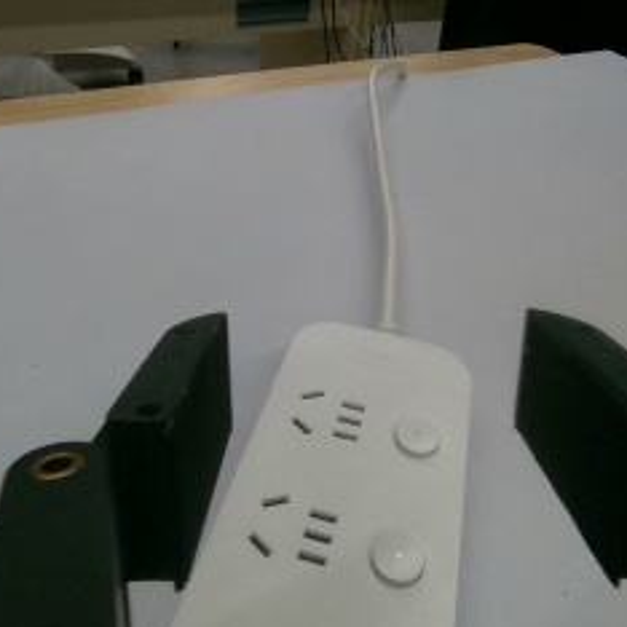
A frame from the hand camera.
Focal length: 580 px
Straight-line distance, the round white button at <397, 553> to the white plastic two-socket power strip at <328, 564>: 0.02 m.
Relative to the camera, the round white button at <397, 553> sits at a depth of 0.16 m.
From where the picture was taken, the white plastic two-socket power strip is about 0.15 m away.
